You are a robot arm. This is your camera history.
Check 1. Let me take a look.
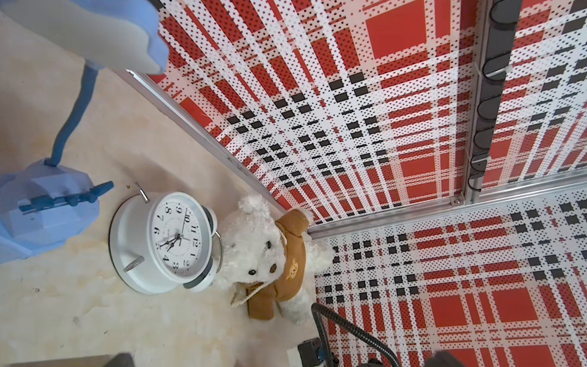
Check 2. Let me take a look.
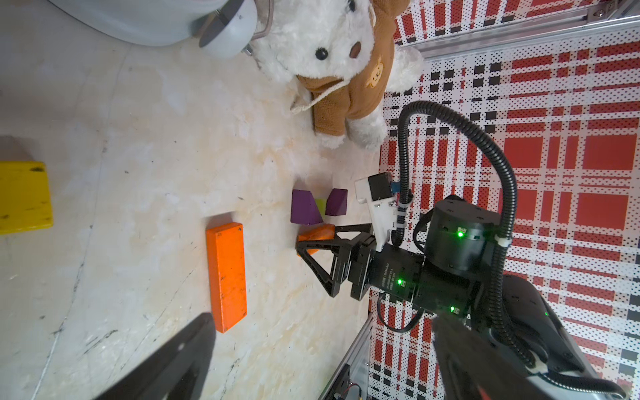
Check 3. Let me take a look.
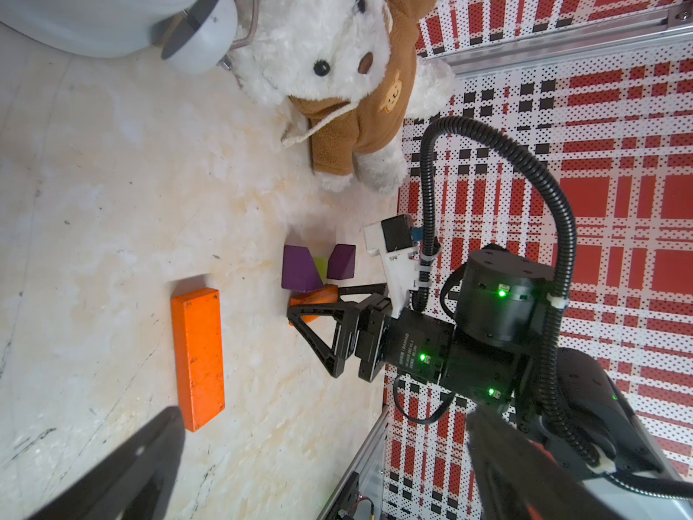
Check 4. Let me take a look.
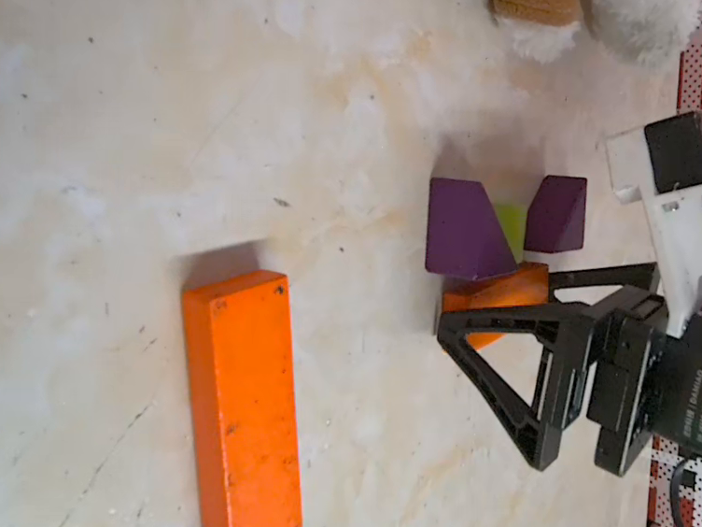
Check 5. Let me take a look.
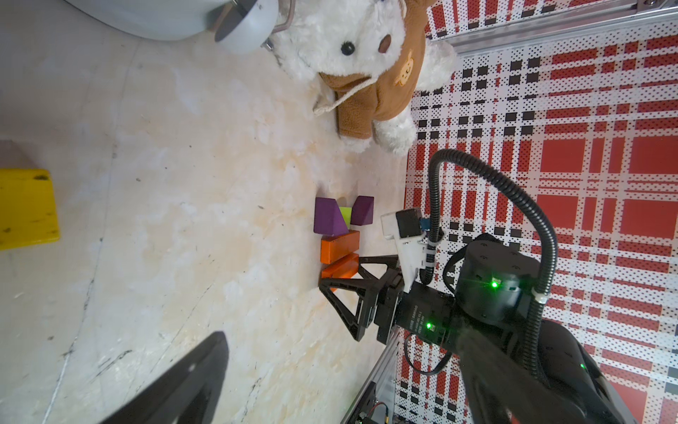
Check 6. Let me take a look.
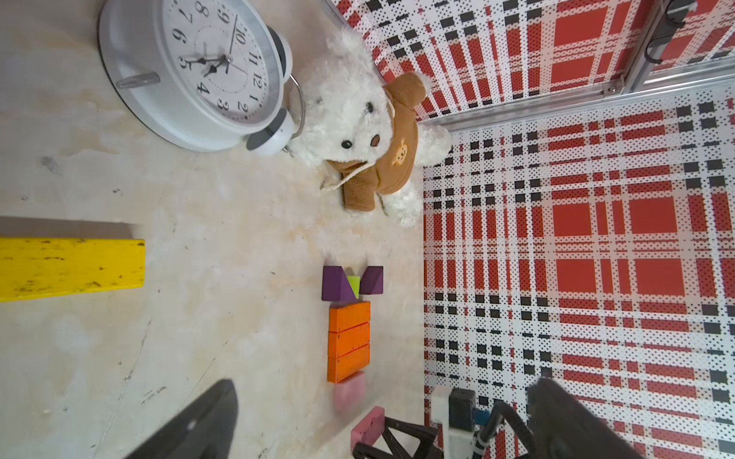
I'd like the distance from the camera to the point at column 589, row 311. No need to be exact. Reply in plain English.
Maybe 61 centimeters.
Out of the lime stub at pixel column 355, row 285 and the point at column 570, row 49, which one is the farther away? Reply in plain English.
The point at column 570, row 49.
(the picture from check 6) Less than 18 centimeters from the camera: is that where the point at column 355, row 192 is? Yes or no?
no
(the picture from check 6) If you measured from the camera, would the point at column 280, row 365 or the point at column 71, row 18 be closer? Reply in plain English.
Closer: the point at column 71, row 18
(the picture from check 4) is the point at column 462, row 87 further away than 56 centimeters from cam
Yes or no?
no
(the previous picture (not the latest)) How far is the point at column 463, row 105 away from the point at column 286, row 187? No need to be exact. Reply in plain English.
Best guess: 56 centimeters.
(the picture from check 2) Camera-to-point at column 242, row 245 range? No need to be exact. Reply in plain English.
Close to 21 centimeters.
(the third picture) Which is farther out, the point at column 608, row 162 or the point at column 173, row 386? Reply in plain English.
The more distant is the point at column 608, row 162.
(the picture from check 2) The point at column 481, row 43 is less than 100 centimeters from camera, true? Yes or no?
yes
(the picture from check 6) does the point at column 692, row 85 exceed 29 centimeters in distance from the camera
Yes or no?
yes
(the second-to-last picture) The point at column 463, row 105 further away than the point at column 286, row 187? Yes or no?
yes
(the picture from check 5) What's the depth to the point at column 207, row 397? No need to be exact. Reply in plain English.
The point at column 207, row 397 sits about 8 centimeters away.
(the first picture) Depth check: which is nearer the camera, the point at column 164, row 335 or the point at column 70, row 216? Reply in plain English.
The point at column 70, row 216, I think.
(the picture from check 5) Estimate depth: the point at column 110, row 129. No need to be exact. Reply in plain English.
About 12 centimeters.
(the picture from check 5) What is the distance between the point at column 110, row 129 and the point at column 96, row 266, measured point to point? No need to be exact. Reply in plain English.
Approximately 7 centimeters.
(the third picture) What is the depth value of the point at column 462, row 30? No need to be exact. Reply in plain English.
Around 55 centimeters.
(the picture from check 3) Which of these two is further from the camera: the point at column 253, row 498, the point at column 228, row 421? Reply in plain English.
I think the point at column 253, row 498.
